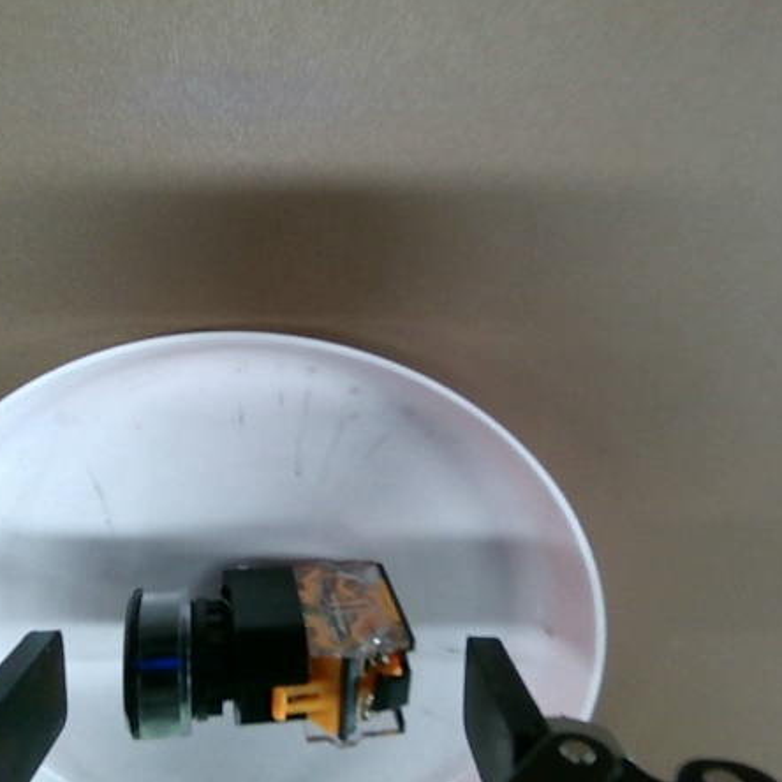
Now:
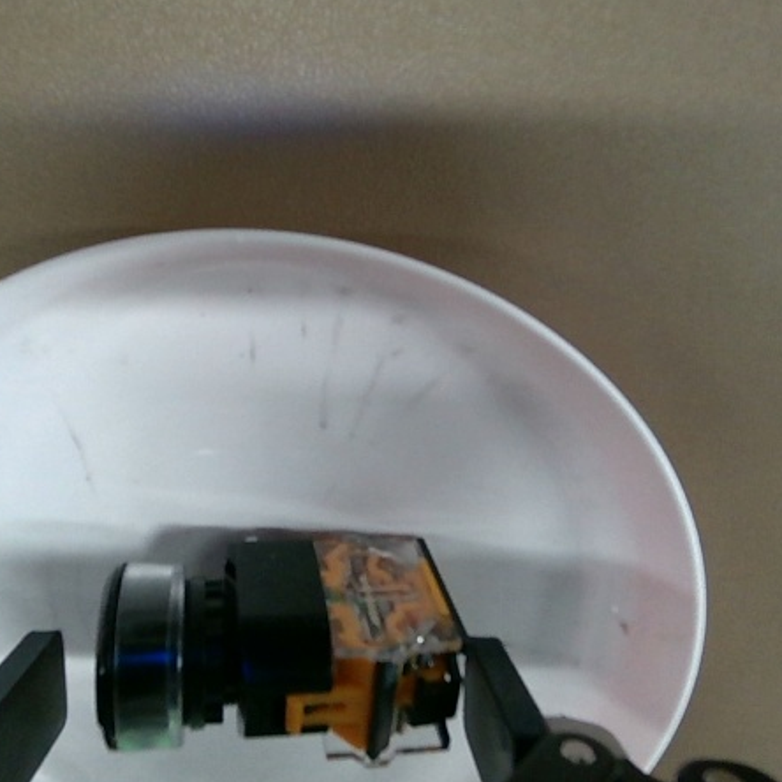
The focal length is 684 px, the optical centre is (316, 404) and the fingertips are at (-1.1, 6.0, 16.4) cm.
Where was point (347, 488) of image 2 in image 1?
[319, 522]
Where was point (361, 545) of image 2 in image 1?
[332, 569]
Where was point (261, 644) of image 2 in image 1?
[252, 648]
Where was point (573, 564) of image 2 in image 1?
[498, 572]
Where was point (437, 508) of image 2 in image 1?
[390, 535]
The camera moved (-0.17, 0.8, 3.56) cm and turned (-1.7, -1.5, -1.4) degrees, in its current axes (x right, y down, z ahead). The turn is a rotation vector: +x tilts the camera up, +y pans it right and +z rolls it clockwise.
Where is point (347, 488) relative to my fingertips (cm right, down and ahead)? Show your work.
In image 1: (319, 522)
Lens distortion: small
Without the rotation = (319, 522) rotated by (1.7, 1.5, 1.4) degrees = (334, 502)
Disparity in y = 502 - 488 = 14 px
Pixels from centre = 502 - 404 = 98 px
Depth = (focal length × move down - pixels from centre × move ahead) / disparity = (684 × 0.8 - 98 × 3.56) / 14 = (547.2 - 348.88) / 14 = 198.32 / 14 = 14.2 cm
Right of the camera = (x - centre x) × depth / focal length = (347 - 316) × 14.2 / 684 = 0.6 cm
Down from the camera = (y - centre y) × depth / focal length = (488 - 404) × 14.2 / 684 = 1.7 cm
Offset = (right, down, depth) - fingertips = (0.6, 1.7, 14.2) - (-1.1, 6.0, 16.4) = (1.7, -4.3, -2.2) cm
Between the fingers? no
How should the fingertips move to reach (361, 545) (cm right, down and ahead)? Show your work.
In image 1: (332, 569)
Lens distortion: small
Without the rotation = (332, 569) rotated by (1.7, 1.5, 1.4) degrees = (346, 548)
Disparity in x = 346 - 361 = -15 px
Pixels from centre = 346 - 316 = 30 px
Depth = (focal length × move right - pixels from centre × move ahead) / disparity = (684 × (-0.17) - 30 × 3.56) / (-15) = (-116.28 - 106.8) / (-15) = -223.08 / (-15) = 14.9 cm
Right of the camera = (x - centre x) × depth / focal length = (361 - 316) × 14.9 / 684 = 1.0 cm
Down from the camera = (y - centre y) × depth / focal length = (545 - 404) × 14.9 / 684 = 3.1 cm
Offset = (right, down, depth) - fingertips = (1.0, 3.1, 14.9) - (-1.1, 6.0, 16.4) = (2.1, -2.9, -1.5) cm
Between the fingers? no
